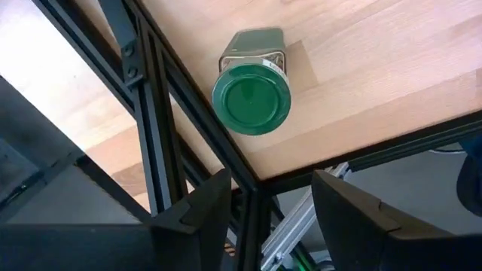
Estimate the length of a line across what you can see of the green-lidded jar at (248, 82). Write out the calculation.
Real span ≈ 4.1 cm
Endpoints: (213, 87), (288, 78)
Span in the image = √((288 − 213)² + (87 − 78)²) = 76 px
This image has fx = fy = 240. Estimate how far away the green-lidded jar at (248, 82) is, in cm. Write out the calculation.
Distance from the camera = focal length × real span ÷ span in the image = 240 × 4.1 ÷ 76 = 12.9 cm
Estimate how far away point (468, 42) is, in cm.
20.5
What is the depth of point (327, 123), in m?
0.265
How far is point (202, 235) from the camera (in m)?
0.062
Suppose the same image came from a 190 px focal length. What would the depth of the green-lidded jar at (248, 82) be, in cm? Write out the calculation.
Distance from the camera = focal length × real span ÷ span in the image = 190 × 4.1 ÷ 76 = 10.2 cm
